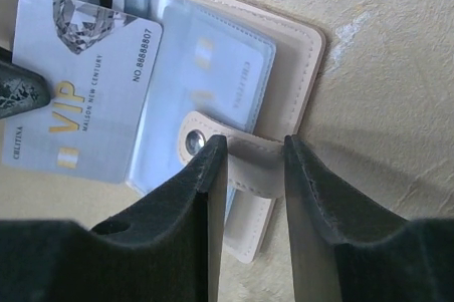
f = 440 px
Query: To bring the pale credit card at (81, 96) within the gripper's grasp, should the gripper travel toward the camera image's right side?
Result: no
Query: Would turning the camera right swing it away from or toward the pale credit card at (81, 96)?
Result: away from
